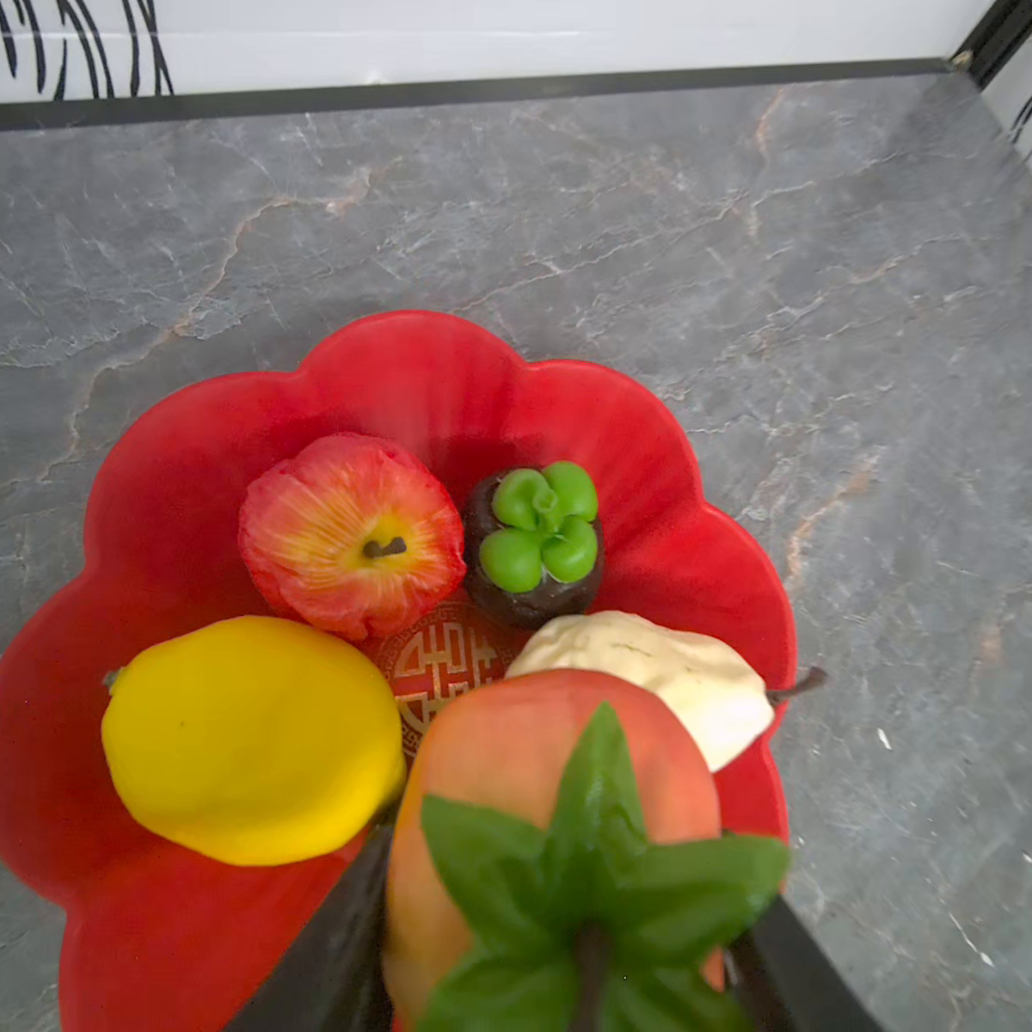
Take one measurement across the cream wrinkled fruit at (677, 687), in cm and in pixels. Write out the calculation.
Physical span ≈ 7.9 cm
Opposite edges: (543, 626), (765, 728)
Span in the image = √((765 - 543)² + (728 - 626)²) = 244 px
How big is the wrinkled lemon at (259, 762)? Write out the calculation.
Physical span ≈ 7.1 cm
Opposite edges: (222, 620), (285, 863)
Span in the image = √((285 - 222)² + (863 - 620)²) = 251 px
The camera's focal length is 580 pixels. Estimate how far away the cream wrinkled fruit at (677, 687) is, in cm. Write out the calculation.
Depth = focal length · physical span / span in the image = 580 · 7.9 / 244 = 18.8 cm
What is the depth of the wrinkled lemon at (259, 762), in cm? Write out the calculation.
Depth = focal length · physical span / span in the image = 580 · 7.1 / 251 = 16.4 cm
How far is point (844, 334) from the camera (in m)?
0.35
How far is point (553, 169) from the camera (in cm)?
33.8
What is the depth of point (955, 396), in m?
0.35
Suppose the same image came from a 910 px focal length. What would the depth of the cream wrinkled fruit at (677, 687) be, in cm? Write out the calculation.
Depth = focal length · physical span / span in the image = 910 · 7.9 / 244 = 29.5 cm
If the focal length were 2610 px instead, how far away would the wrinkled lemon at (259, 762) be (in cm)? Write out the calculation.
Depth = focal length · physical span / span in the image = 2610 · 7.1 / 251 = 73.8 cm
